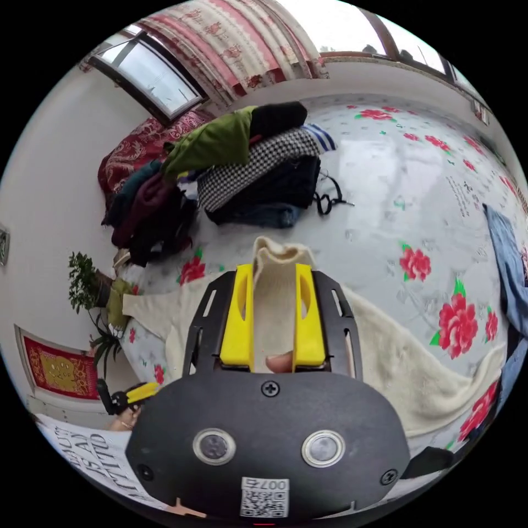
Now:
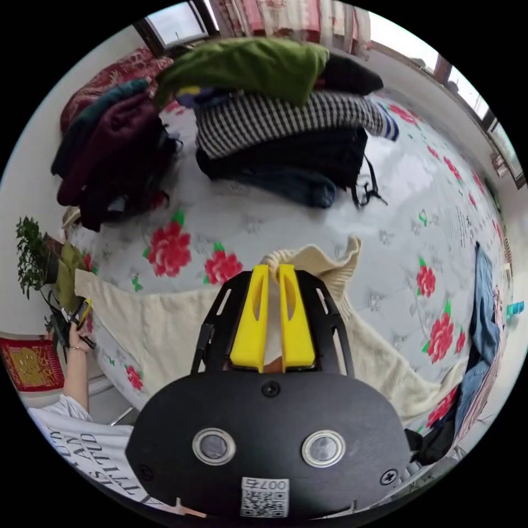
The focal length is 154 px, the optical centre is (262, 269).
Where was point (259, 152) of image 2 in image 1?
[240, 199]
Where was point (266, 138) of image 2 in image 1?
[237, 190]
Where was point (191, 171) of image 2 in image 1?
[206, 221]
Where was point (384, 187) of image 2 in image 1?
[348, 192]
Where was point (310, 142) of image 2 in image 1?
[266, 182]
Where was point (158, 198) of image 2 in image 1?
[186, 242]
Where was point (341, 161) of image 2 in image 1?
[292, 187]
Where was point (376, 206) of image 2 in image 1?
[341, 210]
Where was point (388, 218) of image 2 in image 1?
[354, 216]
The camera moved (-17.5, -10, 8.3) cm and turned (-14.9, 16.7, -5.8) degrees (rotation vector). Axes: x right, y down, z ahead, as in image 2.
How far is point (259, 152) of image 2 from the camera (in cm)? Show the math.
Match in image 1: (240, 199)
Lens distortion: too large to triangulate
Depth by eye ≈ 31.1 cm
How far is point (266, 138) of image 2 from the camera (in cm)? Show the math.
Match in image 1: (237, 190)
Lens distortion: too large to triangulate
Depth by eye ≈ 27.0 cm
